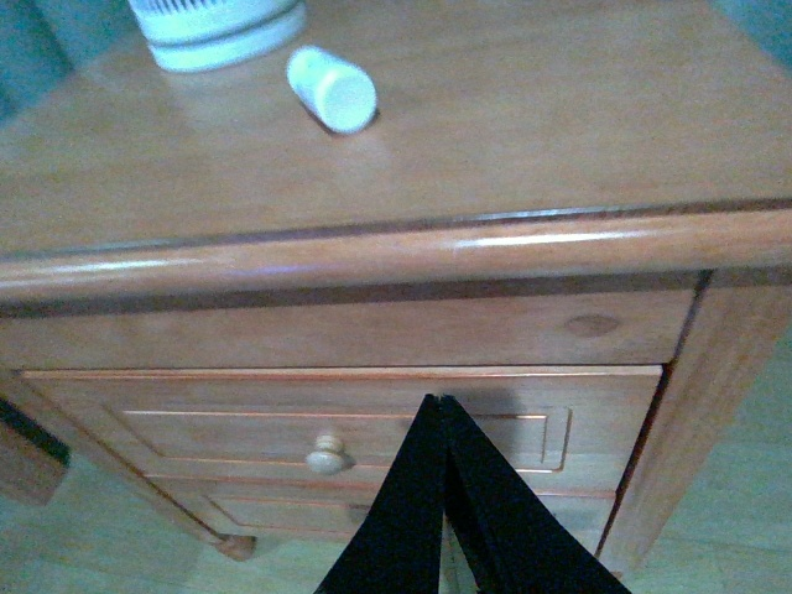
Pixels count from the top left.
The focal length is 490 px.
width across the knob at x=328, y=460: 2.3 cm.
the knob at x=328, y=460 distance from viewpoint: 29.8 cm.
